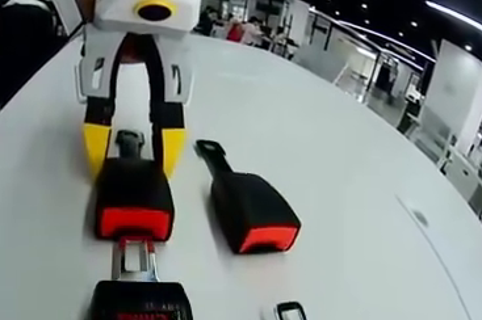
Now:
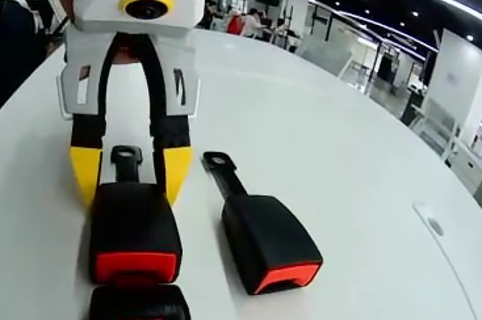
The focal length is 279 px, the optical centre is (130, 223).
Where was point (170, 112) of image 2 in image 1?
[167, 99]
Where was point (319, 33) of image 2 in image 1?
[318, 42]
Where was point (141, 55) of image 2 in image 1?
[145, 53]
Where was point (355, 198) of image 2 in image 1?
[338, 186]
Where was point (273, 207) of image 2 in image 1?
[256, 182]
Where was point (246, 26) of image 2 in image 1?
[246, 34]
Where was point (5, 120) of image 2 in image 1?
[15, 110]
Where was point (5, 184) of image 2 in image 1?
[17, 161]
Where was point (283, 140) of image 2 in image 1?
[271, 135]
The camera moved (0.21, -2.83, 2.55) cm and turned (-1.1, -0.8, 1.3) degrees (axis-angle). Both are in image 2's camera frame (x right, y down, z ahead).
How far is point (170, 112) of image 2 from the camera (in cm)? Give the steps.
Same point in image 1: (167, 99)
Lens distortion: too large to triangulate
Estimated depth ≈ 18.4 cm
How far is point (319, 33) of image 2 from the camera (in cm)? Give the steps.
Same point in image 1: (318, 42)
Lens distortion: too large to triangulate
Estimated depth ≈ 342.4 cm
